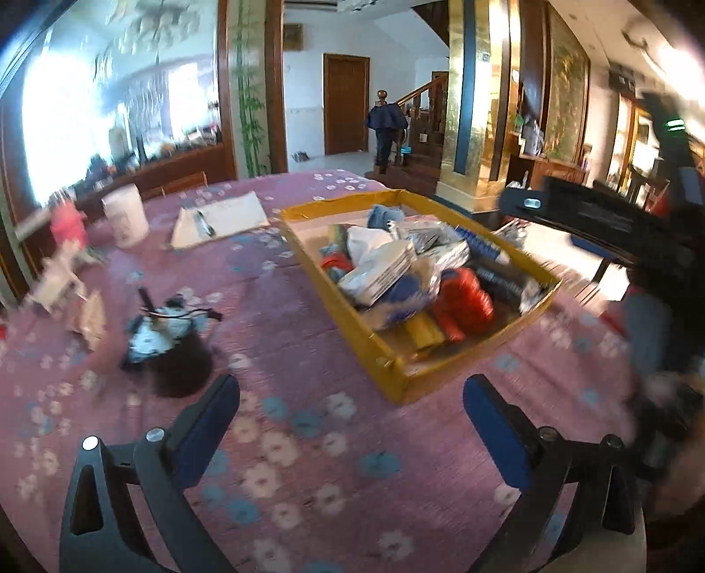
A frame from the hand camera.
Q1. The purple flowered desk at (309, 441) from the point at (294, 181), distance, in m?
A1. ~0.611 metres

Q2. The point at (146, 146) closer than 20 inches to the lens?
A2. nope

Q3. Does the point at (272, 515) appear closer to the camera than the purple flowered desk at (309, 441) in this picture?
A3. yep

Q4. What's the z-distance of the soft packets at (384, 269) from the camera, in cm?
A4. ~21.1 centimetres

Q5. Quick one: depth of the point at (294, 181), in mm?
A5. ~623 millimetres

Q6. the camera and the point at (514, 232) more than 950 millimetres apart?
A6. yep

